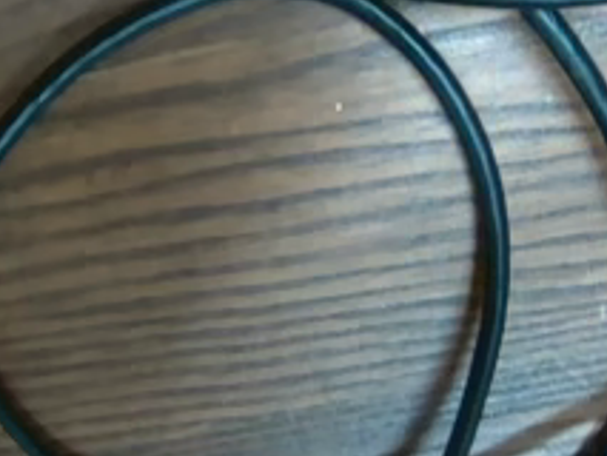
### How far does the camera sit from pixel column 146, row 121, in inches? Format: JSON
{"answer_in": 6.7}

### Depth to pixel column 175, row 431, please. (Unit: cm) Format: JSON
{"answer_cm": 18.5}

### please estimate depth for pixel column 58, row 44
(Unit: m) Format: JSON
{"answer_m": 0.166}

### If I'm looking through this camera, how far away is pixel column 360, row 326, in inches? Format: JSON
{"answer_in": 7.1}

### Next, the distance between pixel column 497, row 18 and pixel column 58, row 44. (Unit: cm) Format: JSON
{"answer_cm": 7.7}

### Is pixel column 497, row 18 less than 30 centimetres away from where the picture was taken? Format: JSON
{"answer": true}

